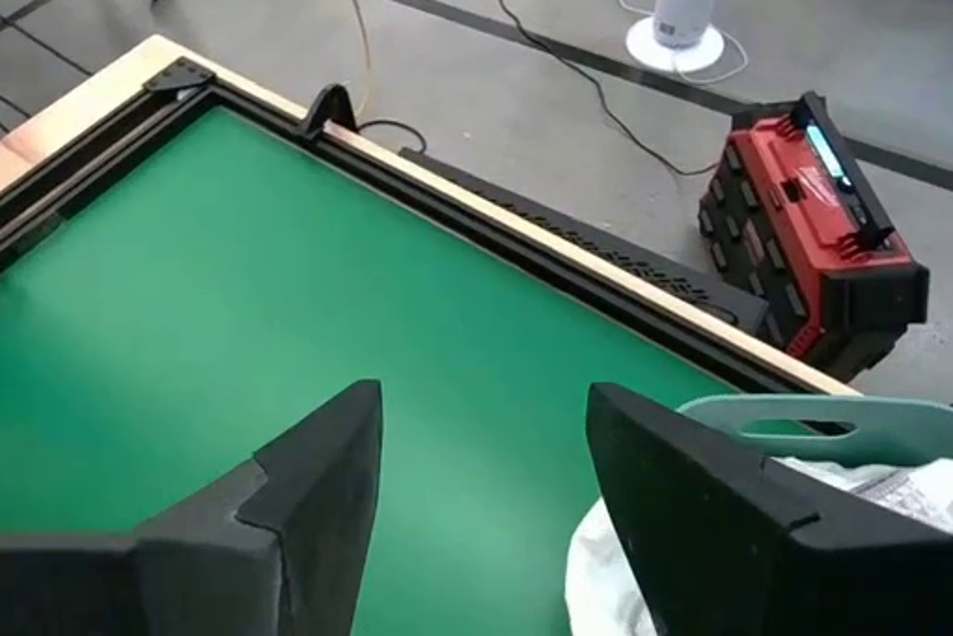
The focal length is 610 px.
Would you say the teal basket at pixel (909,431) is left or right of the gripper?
right

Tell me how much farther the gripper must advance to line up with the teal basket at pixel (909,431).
roughly 17.1cm

